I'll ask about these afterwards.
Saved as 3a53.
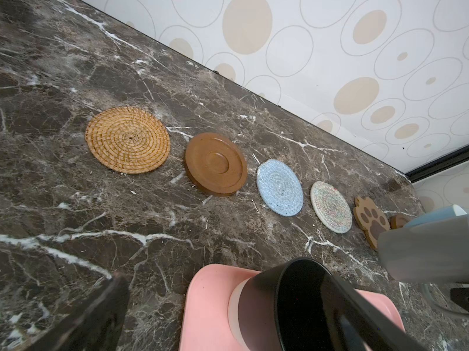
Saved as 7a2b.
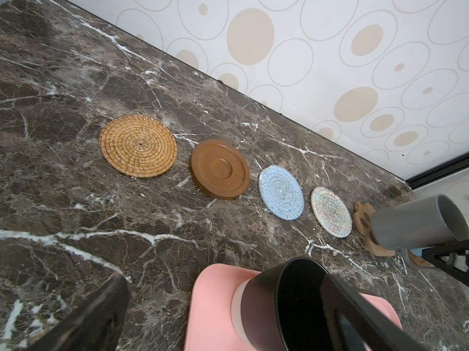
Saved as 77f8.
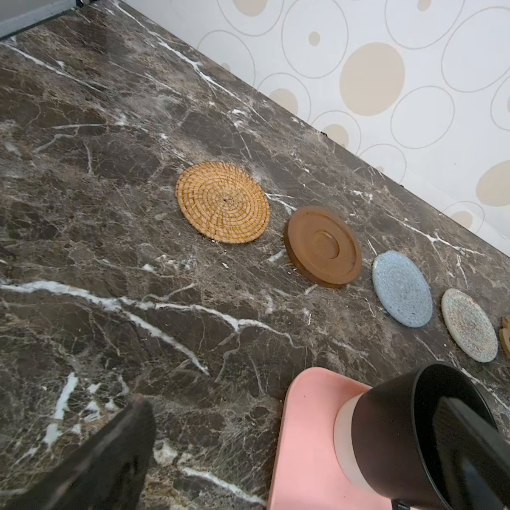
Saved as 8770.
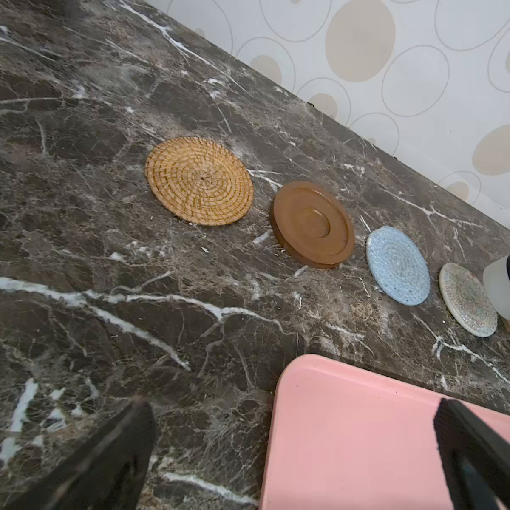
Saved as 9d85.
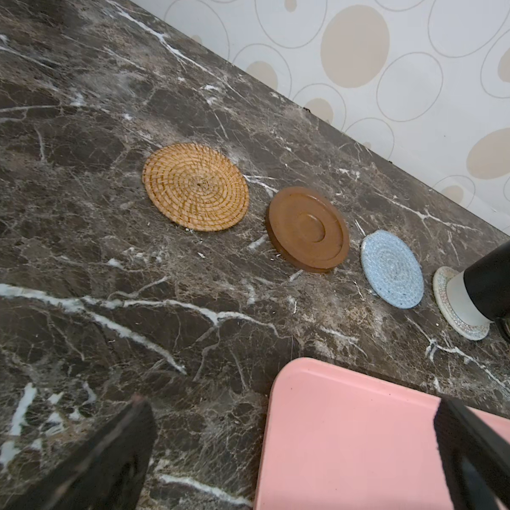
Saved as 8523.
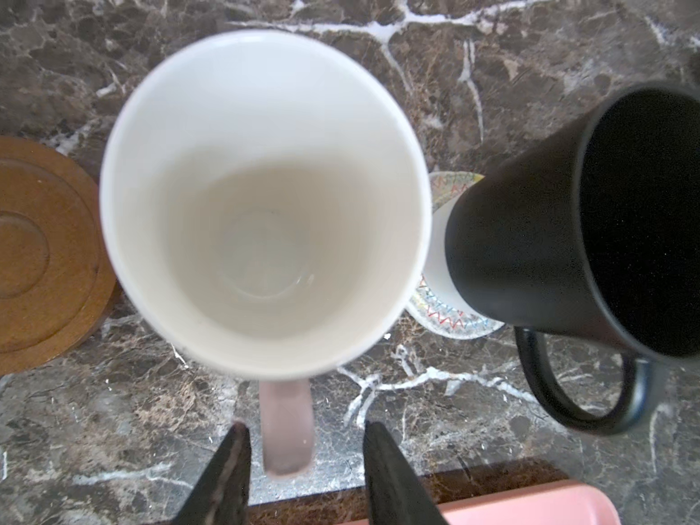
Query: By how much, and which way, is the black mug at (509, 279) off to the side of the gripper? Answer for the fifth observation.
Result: right by 25.4 cm
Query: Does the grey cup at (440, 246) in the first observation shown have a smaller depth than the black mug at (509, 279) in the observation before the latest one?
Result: yes
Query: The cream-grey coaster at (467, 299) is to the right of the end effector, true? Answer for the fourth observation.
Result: yes
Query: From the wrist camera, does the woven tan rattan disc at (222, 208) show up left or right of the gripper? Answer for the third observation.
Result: left
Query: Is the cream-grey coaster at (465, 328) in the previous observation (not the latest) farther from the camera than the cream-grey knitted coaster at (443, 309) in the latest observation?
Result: yes
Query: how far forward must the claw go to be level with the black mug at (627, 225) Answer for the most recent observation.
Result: about 7.2 cm
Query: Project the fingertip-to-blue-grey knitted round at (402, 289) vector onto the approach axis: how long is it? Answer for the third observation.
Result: about 27.0 cm
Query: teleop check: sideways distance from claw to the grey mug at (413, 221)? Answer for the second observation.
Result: right by 33.6 cm
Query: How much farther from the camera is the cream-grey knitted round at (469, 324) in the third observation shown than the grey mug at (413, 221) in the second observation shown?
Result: 7.8 cm
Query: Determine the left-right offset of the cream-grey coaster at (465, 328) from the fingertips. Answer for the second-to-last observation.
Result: right by 23.8 cm
